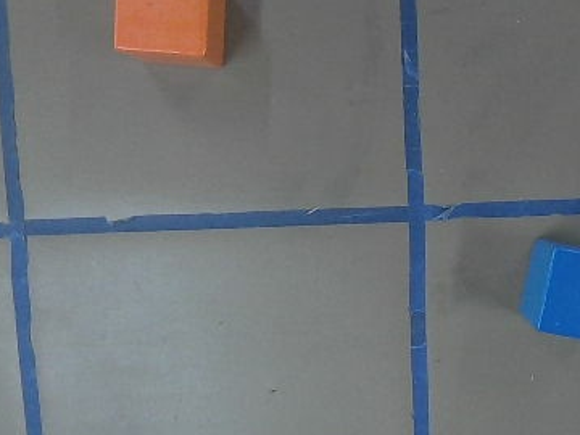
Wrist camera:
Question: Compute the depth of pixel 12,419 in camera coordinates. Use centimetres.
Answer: Roughly 49.2 cm.

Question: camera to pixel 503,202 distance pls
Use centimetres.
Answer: I'd estimate 45.1 cm.

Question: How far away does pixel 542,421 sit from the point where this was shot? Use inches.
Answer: Close to 18.0 in.

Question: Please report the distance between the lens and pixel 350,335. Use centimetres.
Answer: Looks like 46.6 cm.

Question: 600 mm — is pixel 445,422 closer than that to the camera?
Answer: Yes

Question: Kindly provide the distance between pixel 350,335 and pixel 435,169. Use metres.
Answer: I'd say 0.116 m.

